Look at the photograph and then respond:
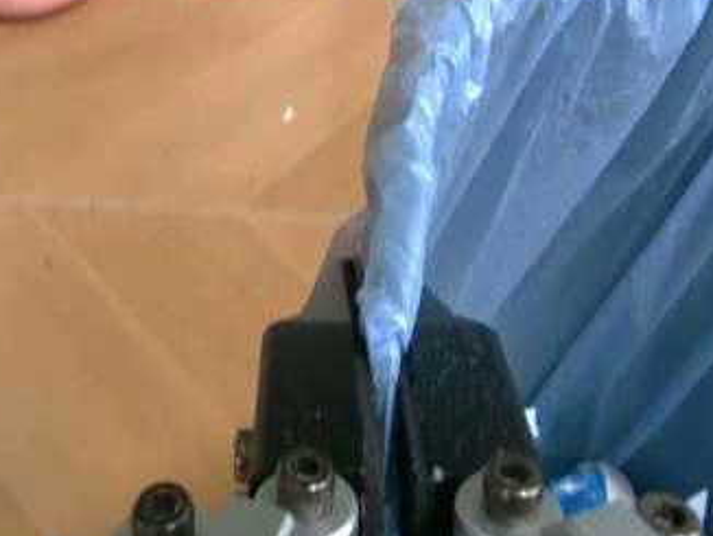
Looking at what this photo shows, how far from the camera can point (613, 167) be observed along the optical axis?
0.641ft

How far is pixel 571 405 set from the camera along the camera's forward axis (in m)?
0.249

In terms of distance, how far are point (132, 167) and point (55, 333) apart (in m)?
0.172

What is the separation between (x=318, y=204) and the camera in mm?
716

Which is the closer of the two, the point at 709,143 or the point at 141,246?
the point at 709,143

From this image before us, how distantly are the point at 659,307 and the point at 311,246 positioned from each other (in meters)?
0.474

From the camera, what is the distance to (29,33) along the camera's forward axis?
0.775 meters

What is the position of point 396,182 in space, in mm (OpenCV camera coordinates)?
(6, -10, 110)

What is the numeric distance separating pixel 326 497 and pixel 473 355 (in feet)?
0.097

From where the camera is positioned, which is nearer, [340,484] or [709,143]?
[340,484]

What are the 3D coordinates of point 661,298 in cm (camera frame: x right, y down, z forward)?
(9.4, 0.7, 22.3)

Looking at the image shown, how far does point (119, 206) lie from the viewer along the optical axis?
660 mm

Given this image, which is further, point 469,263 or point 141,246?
point 141,246

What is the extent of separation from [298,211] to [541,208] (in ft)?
1.712

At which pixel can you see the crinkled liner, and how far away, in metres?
(709, 189), 0.203 metres

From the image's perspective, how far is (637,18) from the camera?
16.9cm

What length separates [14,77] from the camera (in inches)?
28.78

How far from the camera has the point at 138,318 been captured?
1.952 ft
